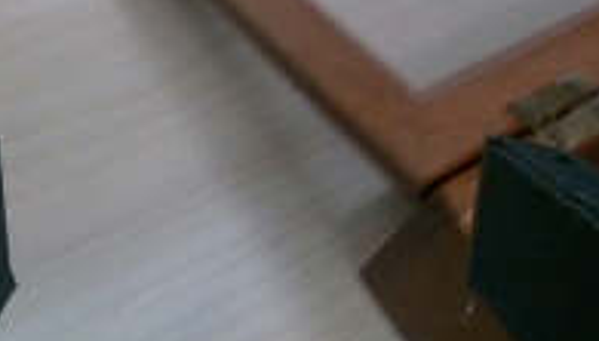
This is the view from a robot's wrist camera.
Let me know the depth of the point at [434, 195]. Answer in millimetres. 146 millimetres from the camera.
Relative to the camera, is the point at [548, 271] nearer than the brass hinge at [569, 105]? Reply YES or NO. YES
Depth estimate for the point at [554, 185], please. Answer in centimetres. Its depth is about 8.7 centimetres.
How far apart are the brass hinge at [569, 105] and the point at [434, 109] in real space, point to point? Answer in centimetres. Best guess: 3.0 centimetres.
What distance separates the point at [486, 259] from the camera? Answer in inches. Somewhere near 3.9 inches.
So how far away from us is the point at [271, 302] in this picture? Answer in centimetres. It's about 17.7 centimetres away.
